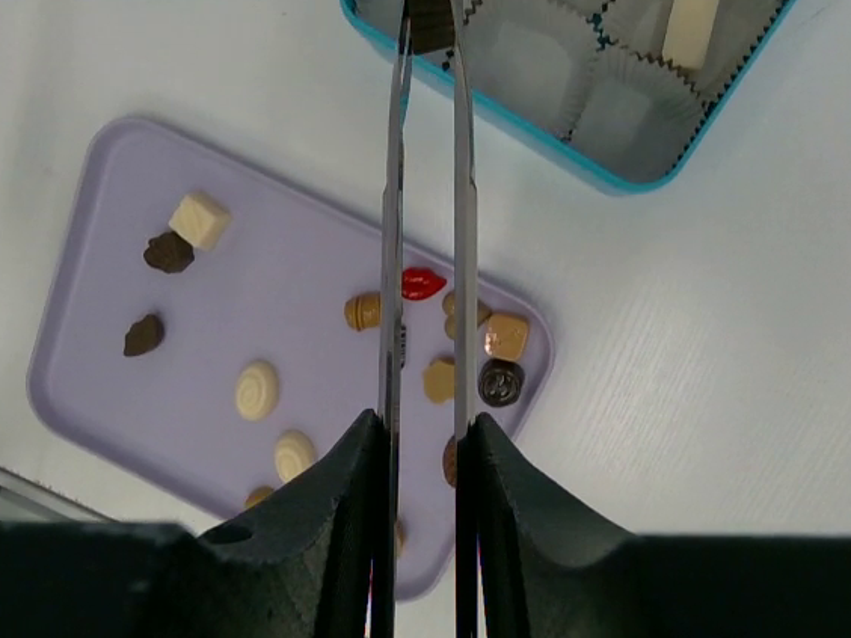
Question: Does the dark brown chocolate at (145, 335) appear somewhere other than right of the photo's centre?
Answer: yes

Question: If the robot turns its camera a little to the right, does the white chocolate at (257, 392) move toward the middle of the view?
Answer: no

